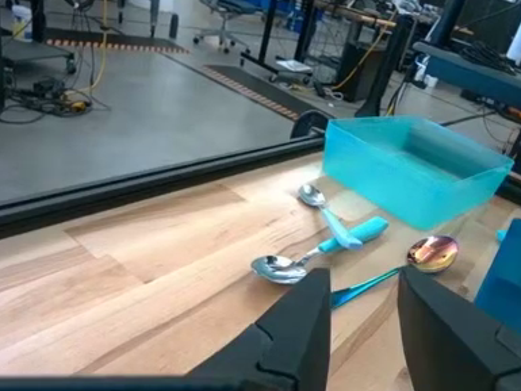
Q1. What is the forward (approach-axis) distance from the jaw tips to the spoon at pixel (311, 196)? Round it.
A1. ~0.38 m.

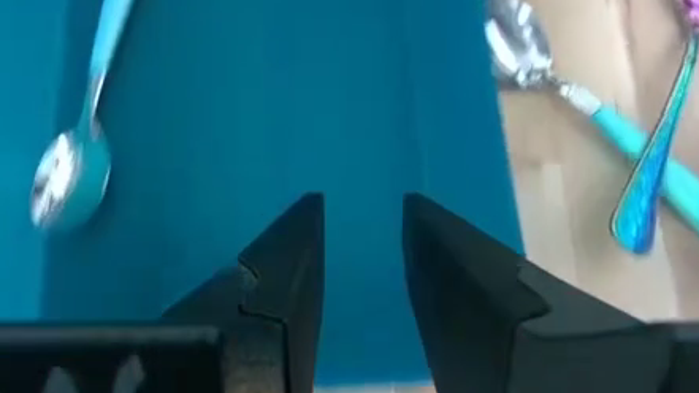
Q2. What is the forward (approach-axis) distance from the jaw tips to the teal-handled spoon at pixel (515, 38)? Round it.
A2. ~0.15 m.

